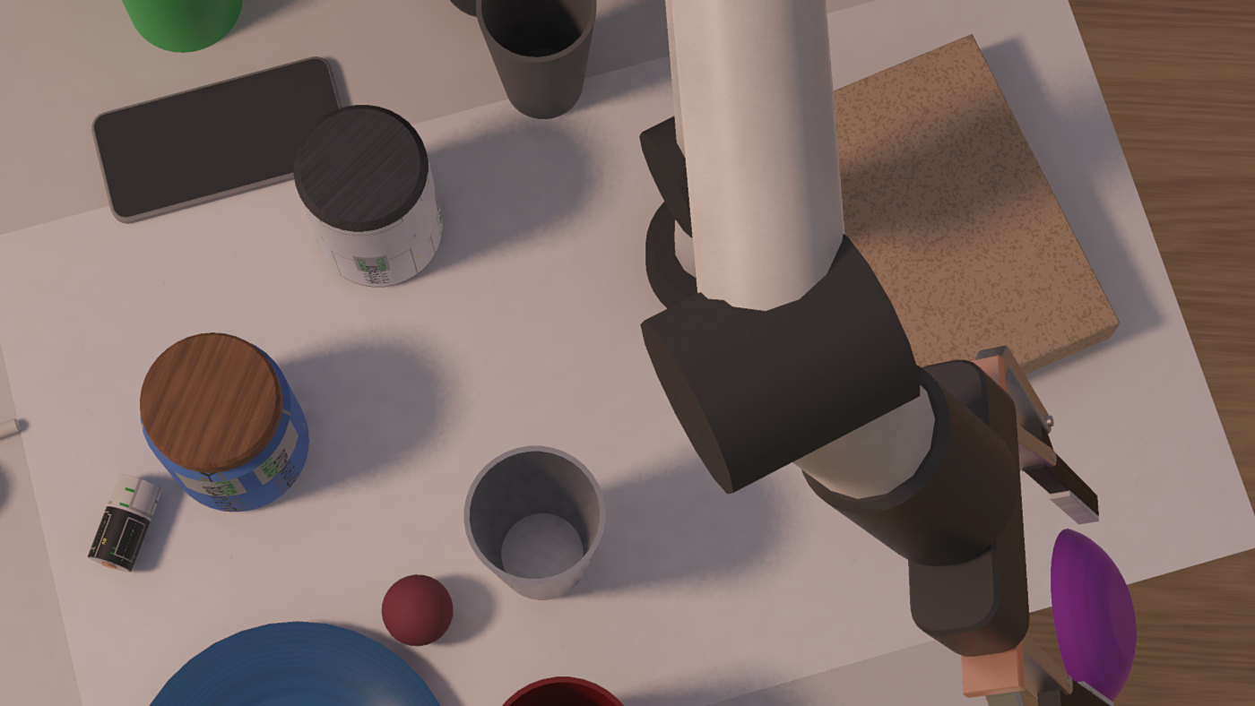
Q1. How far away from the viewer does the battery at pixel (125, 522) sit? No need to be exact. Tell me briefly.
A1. Looks like 139 cm.

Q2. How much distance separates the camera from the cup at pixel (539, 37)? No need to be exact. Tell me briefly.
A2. Looks like 148 cm.

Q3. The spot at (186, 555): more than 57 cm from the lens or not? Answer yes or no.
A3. Yes.

